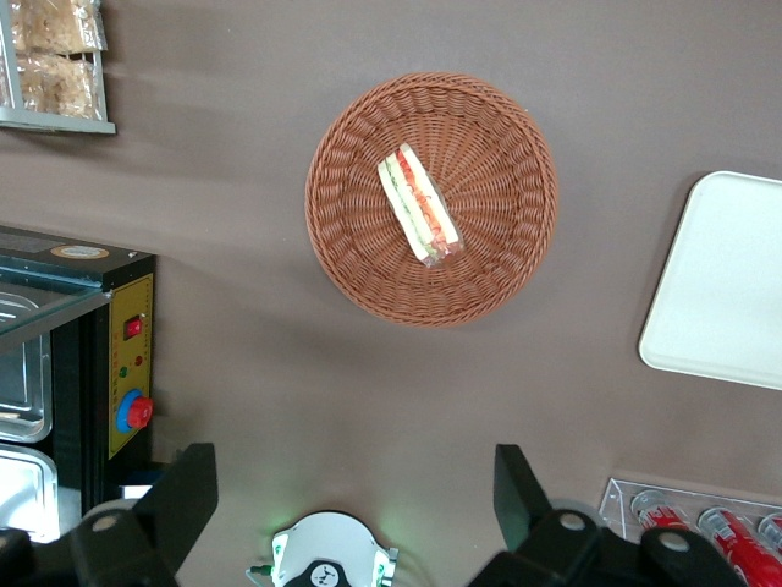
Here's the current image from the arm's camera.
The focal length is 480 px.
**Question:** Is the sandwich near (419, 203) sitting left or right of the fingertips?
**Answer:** right

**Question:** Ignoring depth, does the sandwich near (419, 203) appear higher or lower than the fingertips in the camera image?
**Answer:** higher

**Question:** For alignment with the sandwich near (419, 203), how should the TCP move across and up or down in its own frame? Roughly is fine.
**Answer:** 4 cm to the right and 10 cm up

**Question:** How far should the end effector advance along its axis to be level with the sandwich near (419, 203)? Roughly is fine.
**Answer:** roughly 37 cm

